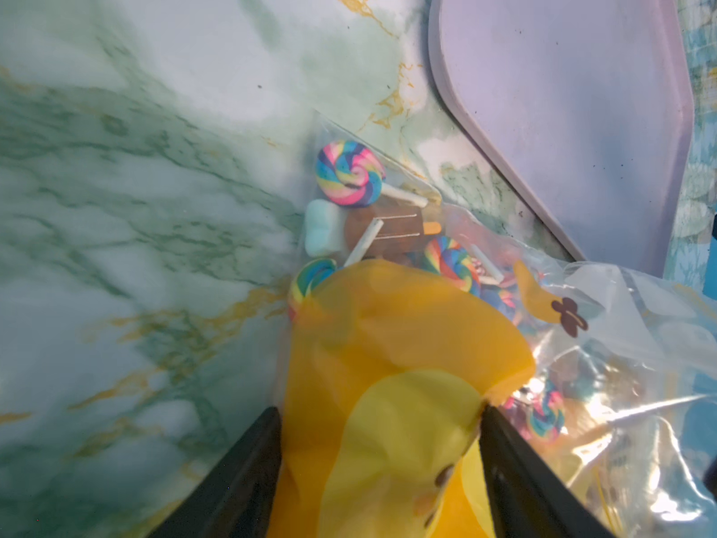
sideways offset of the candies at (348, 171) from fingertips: Left: 1cm.
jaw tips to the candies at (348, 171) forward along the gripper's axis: 5cm.
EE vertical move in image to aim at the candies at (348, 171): Up.
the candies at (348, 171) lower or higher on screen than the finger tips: Higher.
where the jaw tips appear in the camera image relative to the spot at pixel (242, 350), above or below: Below.
